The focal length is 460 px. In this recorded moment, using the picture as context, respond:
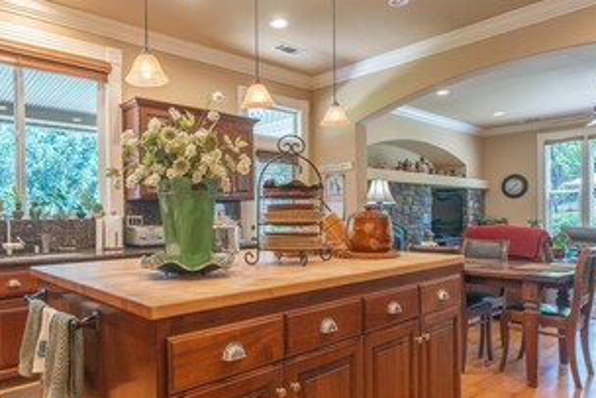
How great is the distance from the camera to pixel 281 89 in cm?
572

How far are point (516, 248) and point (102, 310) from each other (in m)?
4.61

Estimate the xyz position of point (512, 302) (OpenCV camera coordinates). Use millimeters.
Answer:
(1774, 896, 4138)

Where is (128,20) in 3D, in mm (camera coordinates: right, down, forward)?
(-1589, -1631, 4082)

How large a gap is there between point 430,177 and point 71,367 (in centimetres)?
786

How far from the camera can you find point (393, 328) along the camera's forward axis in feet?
6.60

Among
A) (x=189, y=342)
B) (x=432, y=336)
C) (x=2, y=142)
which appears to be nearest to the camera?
(x=189, y=342)

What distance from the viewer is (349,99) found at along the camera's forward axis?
5652mm

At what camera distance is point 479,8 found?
4.25 meters

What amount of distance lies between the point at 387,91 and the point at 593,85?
366cm

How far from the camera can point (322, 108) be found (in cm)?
600

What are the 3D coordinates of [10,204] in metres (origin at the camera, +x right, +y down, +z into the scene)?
(-2.39, 0.05, 3.50)

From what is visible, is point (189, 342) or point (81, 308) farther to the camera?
point (81, 308)

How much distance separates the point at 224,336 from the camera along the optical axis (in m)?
1.34

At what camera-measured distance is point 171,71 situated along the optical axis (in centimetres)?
458

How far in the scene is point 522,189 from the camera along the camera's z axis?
9.78 meters

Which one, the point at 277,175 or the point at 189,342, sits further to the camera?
the point at 277,175

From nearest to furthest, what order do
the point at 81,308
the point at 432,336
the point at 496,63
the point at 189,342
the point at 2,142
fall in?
the point at 189,342, the point at 81,308, the point at 432,336, the point at 2,142, the point at 496,63

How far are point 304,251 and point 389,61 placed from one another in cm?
383

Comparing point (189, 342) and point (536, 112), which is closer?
point (189, 342)

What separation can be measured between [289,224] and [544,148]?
906 cm

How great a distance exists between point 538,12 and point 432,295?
122 inches

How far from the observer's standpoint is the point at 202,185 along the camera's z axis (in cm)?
160
